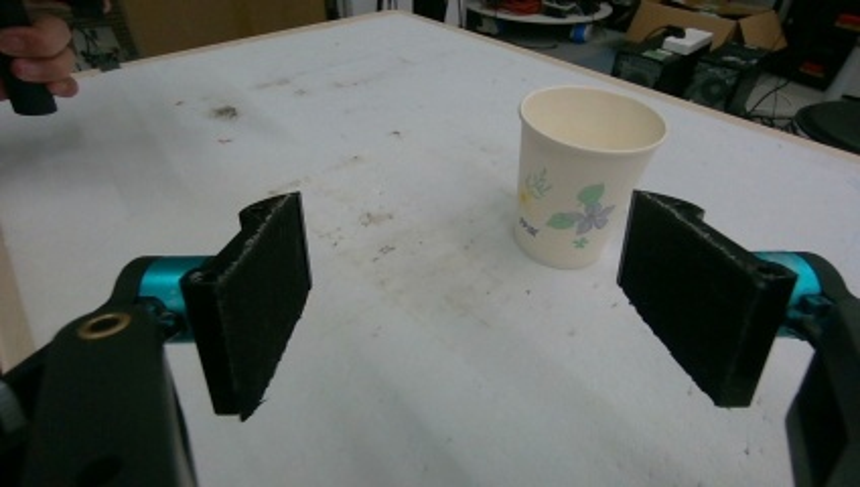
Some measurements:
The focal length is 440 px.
How wide is the cup where the fingers would close on it? Answer in a sentence.
I'd put it at 2.2 inches.
Say the depth of the cup. Tell me briefly.
Approximately 9.5 inches.
How long is the cup? Tell me briefly.
Probably 3.8 inches.
